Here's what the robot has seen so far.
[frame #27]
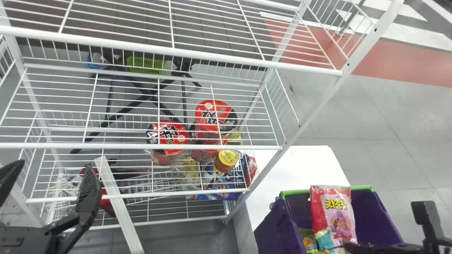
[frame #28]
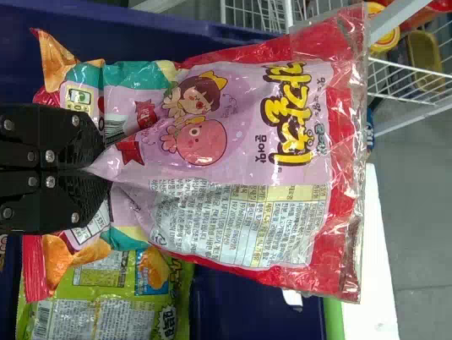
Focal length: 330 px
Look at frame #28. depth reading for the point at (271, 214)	6 in.
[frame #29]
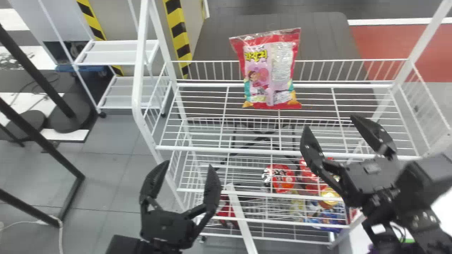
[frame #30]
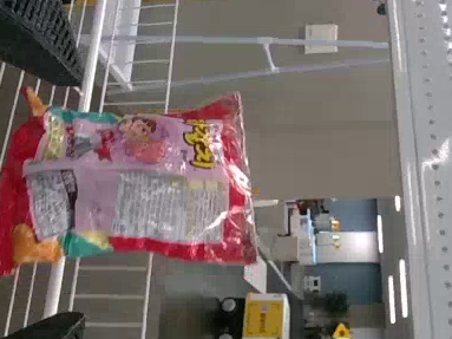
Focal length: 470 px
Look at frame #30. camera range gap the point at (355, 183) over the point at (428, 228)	63 in.
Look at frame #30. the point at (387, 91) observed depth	62 in.
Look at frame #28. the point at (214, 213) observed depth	6 in.
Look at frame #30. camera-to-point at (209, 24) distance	73 in.
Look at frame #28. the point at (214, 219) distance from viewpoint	6 in.
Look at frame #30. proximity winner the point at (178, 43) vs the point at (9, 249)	The point at (9, 249).
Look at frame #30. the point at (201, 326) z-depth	172 in.
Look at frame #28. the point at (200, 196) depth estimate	6 in.
